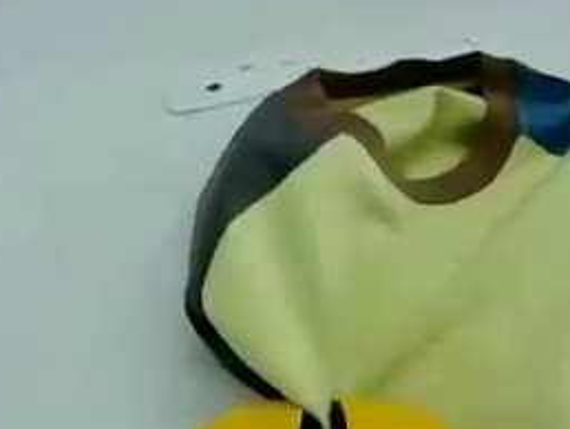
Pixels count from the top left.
Q1. What's the camera's distance to the surface at (111, 246) in inches?
A1. 7.1

Q2. From where this photo was taken, how far away is the surface at (210, 401) in inches?
A2. 5.1

Q3. What is the distance between the camera and the surface at (62, 27) in inches?
A3. 16.1

